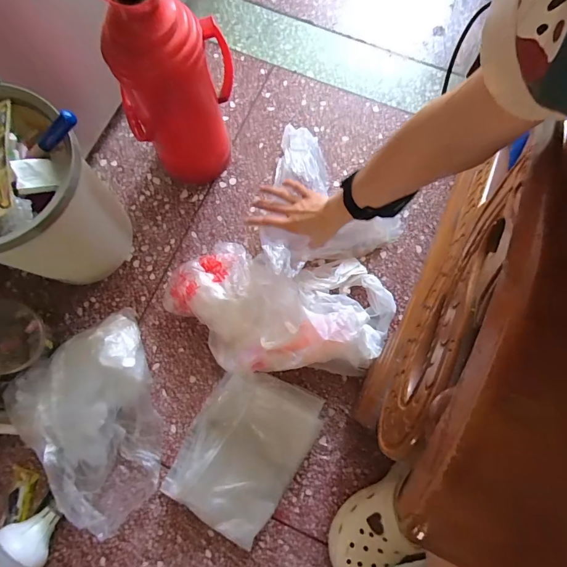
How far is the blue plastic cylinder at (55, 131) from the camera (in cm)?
51.6
